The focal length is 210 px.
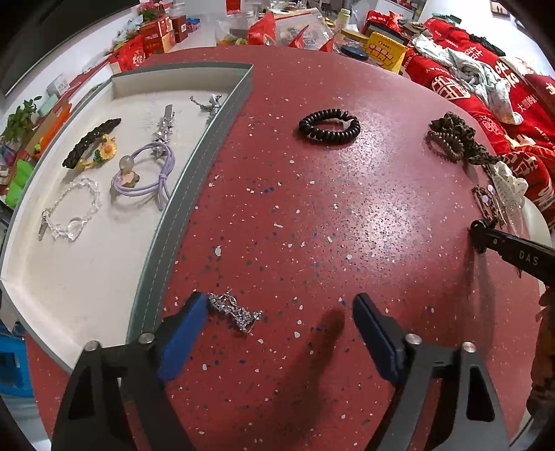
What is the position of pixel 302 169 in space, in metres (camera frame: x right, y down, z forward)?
(0.018, -0.052, 0.159)

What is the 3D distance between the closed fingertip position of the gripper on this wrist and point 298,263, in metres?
0.02

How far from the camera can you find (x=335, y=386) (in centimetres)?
10.5

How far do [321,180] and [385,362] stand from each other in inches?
5.14

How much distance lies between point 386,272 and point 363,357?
0.06 m

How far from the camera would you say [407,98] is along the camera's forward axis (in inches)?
9.71

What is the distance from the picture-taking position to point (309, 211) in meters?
0.15

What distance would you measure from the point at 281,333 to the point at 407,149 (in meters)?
0.22

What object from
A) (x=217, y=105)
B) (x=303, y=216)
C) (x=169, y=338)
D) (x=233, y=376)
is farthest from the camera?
(x=217, y=105)

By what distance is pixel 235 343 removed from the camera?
0.363ft

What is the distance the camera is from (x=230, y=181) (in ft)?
0.49

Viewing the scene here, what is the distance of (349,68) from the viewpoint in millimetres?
255

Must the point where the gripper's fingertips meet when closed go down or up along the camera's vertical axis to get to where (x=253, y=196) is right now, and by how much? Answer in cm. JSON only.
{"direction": "up", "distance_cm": 6.3}

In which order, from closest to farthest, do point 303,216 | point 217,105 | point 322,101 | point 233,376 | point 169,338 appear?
point 169,338 → point 233,376 → point 303,216 → point 217,105 → point 322,101

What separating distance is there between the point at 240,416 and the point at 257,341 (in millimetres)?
53

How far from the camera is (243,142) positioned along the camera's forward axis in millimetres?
165

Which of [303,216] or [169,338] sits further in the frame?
[303,216]

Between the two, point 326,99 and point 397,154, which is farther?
point 326,99

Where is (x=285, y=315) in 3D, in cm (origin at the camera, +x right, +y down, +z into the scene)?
(0.3, 4.6, 12.0)

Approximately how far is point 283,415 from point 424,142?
1.010ft

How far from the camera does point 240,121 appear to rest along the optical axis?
6.87 inches

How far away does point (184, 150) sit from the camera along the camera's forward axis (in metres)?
0.15

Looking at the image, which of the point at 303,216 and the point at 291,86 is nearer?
the point at 303,216

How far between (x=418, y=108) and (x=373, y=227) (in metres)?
0.26

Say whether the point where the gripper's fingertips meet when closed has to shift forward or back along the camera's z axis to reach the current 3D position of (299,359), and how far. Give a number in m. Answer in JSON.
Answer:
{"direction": "back", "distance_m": 0.020}

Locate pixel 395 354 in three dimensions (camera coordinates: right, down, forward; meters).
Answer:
(0.043, 0.043, 0.062)

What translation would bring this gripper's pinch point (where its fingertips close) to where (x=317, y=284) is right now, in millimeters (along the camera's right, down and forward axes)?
(23, -5, -2)
